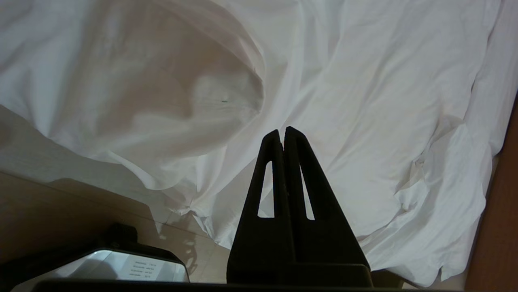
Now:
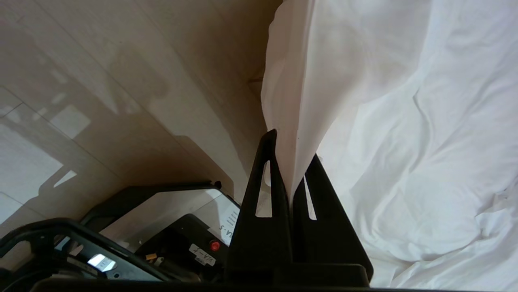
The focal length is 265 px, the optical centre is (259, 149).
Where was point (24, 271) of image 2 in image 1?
out of view
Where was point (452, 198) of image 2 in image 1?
[365, 192]
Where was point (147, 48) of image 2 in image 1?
out of view
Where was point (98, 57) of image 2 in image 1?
out of view
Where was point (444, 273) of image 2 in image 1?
[372, 250]
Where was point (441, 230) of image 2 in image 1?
[362, 220]
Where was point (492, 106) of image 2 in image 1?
[392, 84]
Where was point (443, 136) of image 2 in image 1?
[337, 145]
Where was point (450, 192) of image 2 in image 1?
[362, 189]
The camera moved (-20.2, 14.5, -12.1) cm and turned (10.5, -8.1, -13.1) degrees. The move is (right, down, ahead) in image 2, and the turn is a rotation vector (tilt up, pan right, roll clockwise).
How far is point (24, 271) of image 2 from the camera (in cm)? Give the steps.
In image 1: out of view, so can't triangulate
Estimated depth ≈ 27.9 cm
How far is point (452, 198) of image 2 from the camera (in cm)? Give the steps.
In image 1: (365, 192)
Lens distortion: small
Corrected for the turn = (365, 192) rotated by (-10.5, 8.1, 13.1) degrees = (399, 280)
Disparity in y = 280 − 198 = 82 px
Pixels from centre = 280 − 149 = 131 px
Depth = (focal length × move down − pixels from centre × move ahead) ÷ disparity = (265 × 14.5 − 131 × (-12.1)) ÷ 82 = (3842.5 − (-1585.1)) ÷ 82 = 5427.6 ÷ 82 = 66.2 cm
